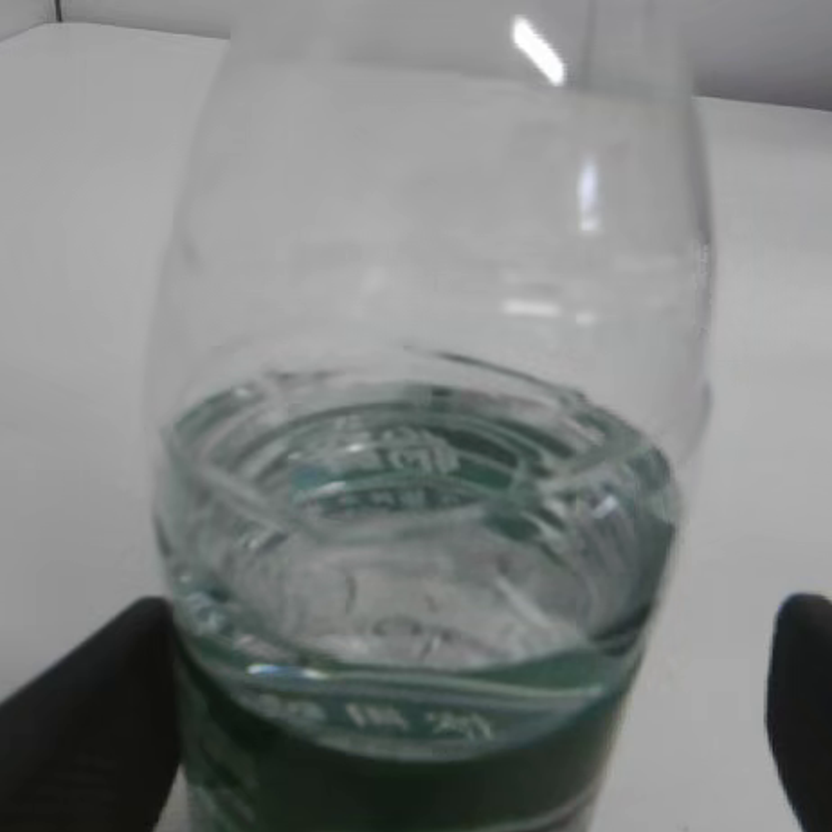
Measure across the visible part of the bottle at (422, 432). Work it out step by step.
Physical size ≈ 16.6 cm
Opposite edges: (152, 432), (699, 432)
Size in the image = 699 − 152 = 547 px
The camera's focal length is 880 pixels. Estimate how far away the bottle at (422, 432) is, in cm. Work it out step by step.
Depth = focal length × physical size ÷ size in the image = 880 × 16.6 ÷ 547 = 26.7 cm
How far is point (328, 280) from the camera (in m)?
0.344
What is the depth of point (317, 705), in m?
0.089
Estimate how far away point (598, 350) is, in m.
0.321
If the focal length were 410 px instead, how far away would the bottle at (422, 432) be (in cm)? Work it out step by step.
Depth = focal length × physical size ÷ size in the image = 410 × 16.6 ÷ 547 = 12.4 cm
